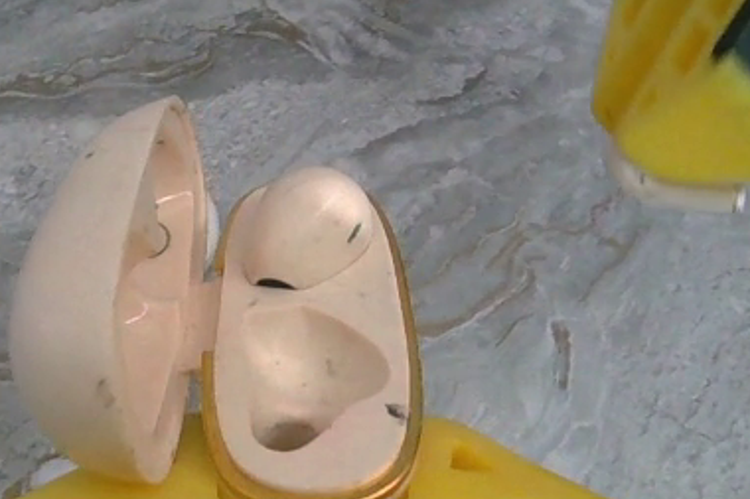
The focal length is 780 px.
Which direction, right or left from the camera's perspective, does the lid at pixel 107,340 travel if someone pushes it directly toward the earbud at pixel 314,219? right
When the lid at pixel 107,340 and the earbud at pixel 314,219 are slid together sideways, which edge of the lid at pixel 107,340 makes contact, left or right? right
